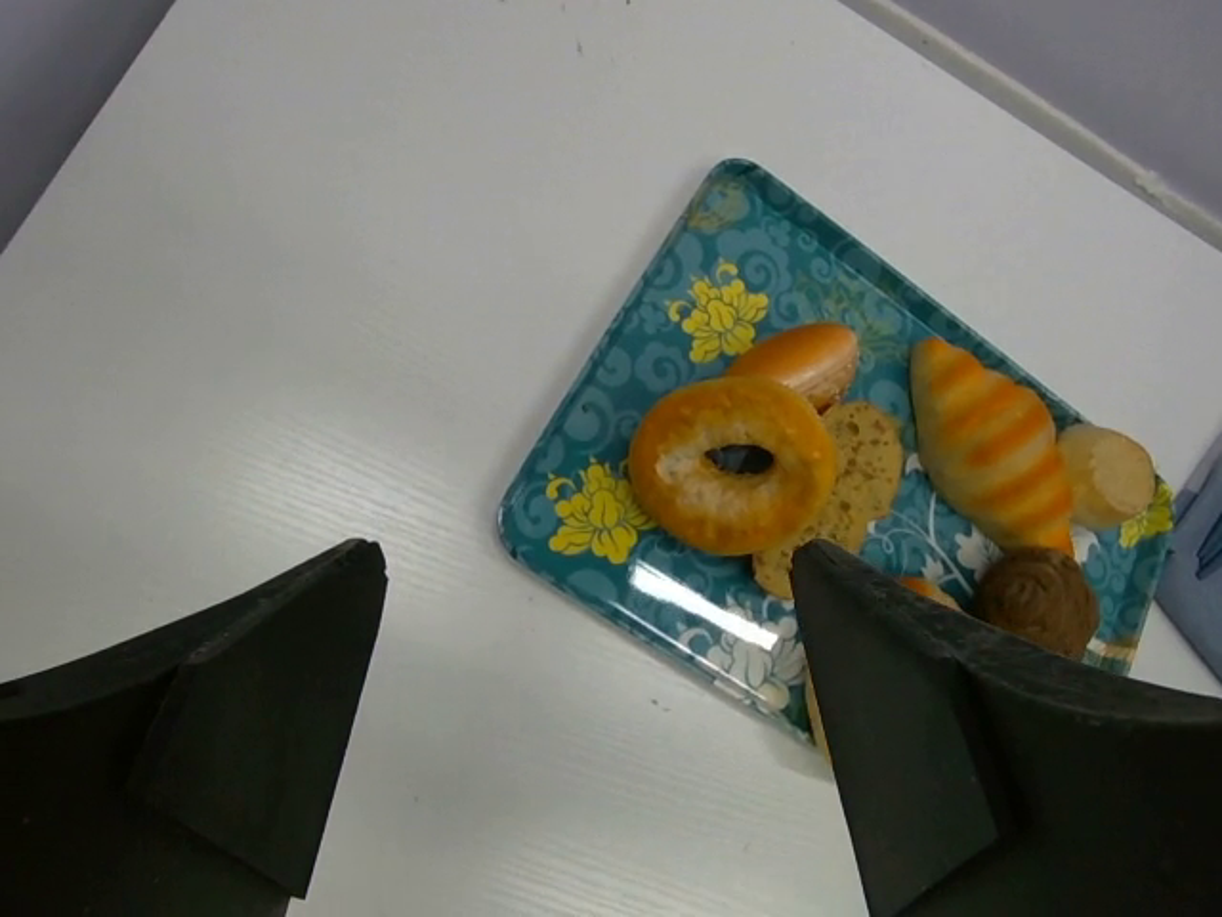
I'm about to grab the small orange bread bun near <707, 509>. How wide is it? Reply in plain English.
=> Approximately 9.4 centimetres.
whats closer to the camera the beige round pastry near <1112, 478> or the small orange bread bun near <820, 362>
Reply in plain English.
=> The small orange bread bun sits closer.
